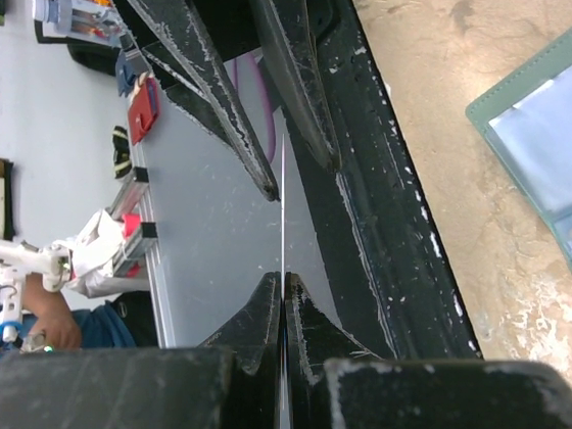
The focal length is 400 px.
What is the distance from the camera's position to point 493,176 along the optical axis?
0.798 feet

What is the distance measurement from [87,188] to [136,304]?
1629 mm

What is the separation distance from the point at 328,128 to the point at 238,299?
0.374 meters

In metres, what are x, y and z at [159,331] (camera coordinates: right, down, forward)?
(-0.210, 0.195, 0.661)

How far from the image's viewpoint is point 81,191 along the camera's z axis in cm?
232.8

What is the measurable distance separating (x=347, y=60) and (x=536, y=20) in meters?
0.145

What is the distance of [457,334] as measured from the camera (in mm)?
259

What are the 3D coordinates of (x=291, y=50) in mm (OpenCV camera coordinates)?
(2, -51, 127)

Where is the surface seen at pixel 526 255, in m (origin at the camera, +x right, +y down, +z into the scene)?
(0.139, 0.024, 0.228)

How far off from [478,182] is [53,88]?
2.748 m

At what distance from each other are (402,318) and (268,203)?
7.52 inches

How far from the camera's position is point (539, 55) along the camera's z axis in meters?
0.192

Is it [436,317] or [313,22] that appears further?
[313,22]

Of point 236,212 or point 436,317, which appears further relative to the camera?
point 236,212

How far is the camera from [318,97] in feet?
0.426

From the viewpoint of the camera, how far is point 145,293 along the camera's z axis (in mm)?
988

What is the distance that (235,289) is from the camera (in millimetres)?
483

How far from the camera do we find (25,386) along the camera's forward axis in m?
0.032

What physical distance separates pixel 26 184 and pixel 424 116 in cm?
241.1

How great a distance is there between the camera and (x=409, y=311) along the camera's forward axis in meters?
0.288

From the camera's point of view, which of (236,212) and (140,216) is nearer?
(236,212)

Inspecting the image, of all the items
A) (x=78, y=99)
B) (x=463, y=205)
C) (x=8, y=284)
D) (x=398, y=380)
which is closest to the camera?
(x=398, y=380)

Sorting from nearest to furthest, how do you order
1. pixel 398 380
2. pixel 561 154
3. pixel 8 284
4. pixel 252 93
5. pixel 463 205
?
pixel 398 380, pixel 561 154, pixel 463 205, pixel 252 93, pixel 8 284
